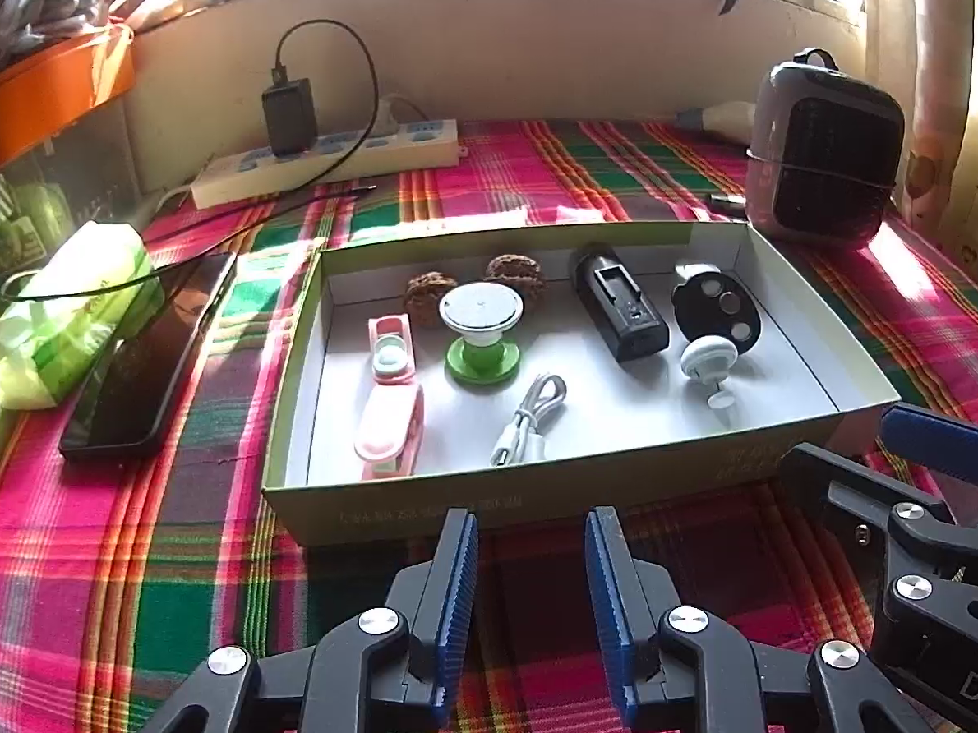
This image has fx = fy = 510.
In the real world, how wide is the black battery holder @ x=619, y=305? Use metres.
0.027 m.
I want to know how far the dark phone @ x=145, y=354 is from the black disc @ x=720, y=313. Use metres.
0.302 m.
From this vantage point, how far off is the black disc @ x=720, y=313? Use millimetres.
224 mm.
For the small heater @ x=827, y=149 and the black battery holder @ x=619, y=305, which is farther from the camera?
The small heater.
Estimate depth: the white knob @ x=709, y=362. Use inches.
8.1 in.
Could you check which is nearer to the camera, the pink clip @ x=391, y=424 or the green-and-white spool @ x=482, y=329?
The pink clip.
